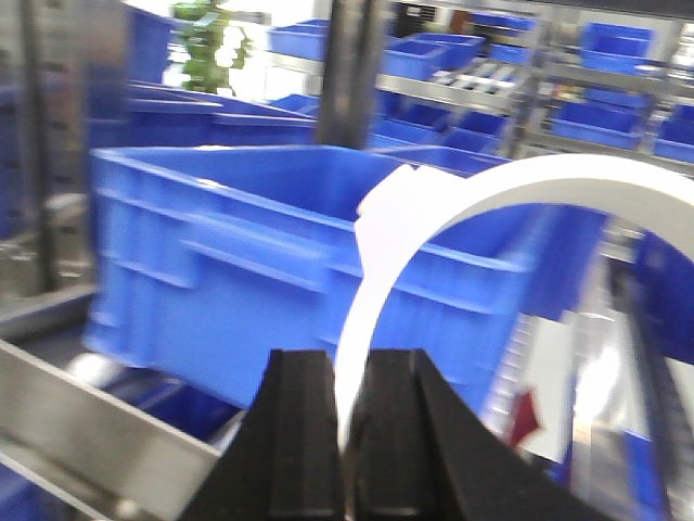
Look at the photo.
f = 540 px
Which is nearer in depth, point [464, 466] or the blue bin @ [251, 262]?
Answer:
point [464, 466]
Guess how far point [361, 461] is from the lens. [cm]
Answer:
8.4
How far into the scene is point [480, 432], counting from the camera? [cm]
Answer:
8.4
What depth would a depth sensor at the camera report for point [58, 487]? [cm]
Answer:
38.0
